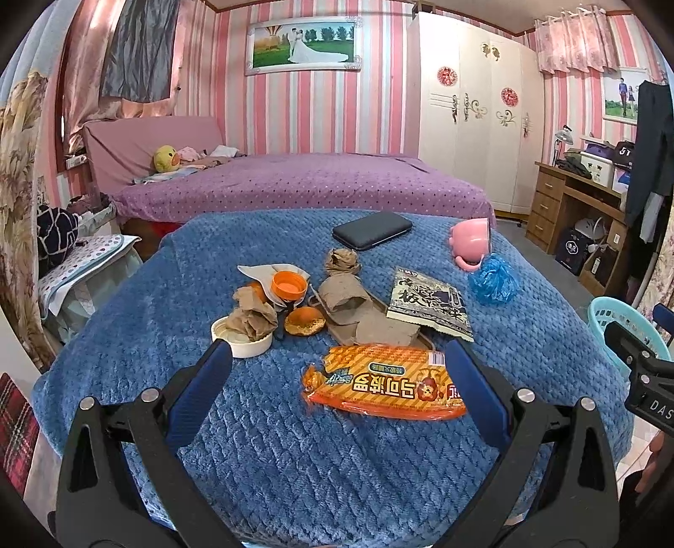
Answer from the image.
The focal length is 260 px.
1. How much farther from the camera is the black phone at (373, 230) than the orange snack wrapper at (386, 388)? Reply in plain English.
Measured from the camera, the black phone at (373, 230) sits behind the orange snack wrapper at (386, 388) by 11.0 inches.
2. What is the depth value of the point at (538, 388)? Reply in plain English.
The estimated depth of the point at (538, 388) from the camera is 7.2 inches.
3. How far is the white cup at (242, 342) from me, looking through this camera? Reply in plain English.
As far as I can tell, the white cup at (242, 342) is 9.2 inches from the camera.
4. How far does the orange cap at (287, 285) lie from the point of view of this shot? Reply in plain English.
The depth at the orange cap at (287, 285) is 11.6 inches.
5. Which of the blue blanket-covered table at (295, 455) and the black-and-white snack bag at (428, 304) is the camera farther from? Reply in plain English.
Measured from the camera, the farther of the blue blanket-covered table at (295, 455) and the black-and-white snack bag at (428, 304) is the black-and-white snack bag.
